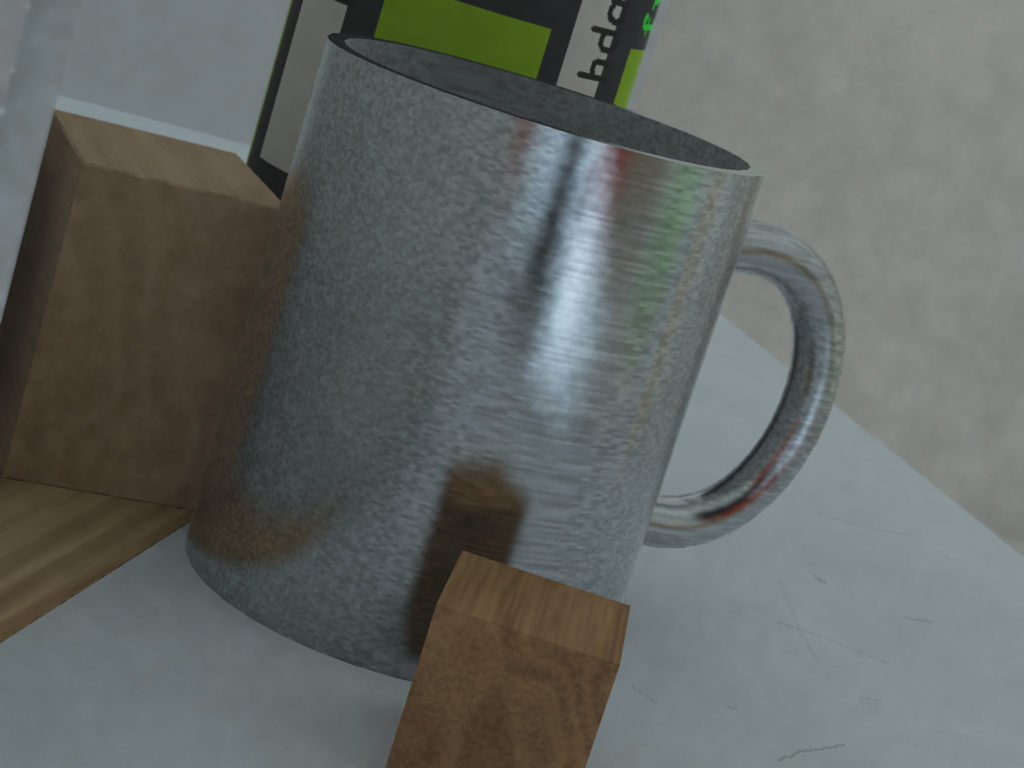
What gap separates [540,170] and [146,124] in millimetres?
499

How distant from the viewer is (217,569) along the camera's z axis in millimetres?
345

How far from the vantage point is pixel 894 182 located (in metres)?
3.29

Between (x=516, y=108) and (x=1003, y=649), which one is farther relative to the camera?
(x=1003, y=649)

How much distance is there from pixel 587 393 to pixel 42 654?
93 millimetres

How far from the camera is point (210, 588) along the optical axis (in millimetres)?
346

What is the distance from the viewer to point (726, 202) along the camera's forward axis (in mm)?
330

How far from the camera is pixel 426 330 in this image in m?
0.32

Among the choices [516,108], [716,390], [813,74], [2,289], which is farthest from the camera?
[813,74]

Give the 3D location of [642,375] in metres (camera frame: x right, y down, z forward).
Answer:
(0.021, -0.001, 0.332)

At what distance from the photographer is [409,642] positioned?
33.2 centimetres

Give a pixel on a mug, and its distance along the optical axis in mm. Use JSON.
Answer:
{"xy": [486, 350], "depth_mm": 320}

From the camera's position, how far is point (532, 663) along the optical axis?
0.29m

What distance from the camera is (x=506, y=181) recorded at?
1.031 ft

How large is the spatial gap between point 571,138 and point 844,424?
1.130 feet

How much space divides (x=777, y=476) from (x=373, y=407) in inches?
3.82

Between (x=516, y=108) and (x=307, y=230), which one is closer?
(x=307, y=230)

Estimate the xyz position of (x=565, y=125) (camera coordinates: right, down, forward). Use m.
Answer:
(0.010, -0.049, 0.387)
